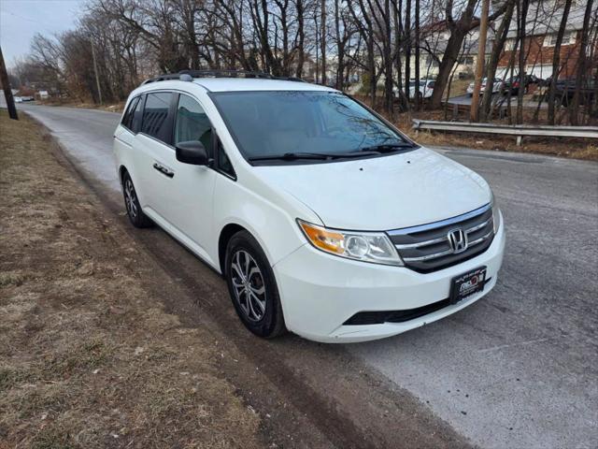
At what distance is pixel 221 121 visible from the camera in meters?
3.25

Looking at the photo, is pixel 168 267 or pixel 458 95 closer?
pixel 168 267

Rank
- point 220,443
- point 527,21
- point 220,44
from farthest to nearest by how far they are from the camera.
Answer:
point 220,44 → point 527,21 → point 220,443

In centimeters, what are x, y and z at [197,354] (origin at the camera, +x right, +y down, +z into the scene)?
(-68, 86, 279)

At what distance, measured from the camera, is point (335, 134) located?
3.62 metres

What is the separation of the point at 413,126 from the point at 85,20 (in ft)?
158

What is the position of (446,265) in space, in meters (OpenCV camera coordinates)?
(0.89, 0.24, 2.51)

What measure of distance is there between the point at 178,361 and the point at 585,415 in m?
2.36

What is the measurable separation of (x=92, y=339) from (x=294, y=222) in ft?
5.42

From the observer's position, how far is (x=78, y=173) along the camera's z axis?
913 cm

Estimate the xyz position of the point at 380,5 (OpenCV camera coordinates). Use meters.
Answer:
(3.26, -8.74, 16.64)

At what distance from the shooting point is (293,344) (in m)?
2.92

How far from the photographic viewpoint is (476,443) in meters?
2.12

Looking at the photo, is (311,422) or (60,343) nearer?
(311,422)

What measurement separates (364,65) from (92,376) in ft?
63.1

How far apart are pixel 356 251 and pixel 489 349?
1.24 meters

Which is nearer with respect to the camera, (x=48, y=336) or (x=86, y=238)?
(x=48, y=336)

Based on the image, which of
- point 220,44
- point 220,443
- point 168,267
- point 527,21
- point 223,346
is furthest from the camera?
point 220,44

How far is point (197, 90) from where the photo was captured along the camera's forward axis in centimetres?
367

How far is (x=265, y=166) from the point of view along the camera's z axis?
2.90 metres

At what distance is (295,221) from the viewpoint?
2.46 meters

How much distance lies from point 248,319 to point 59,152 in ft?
39.4

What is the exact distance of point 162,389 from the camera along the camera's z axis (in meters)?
2.43
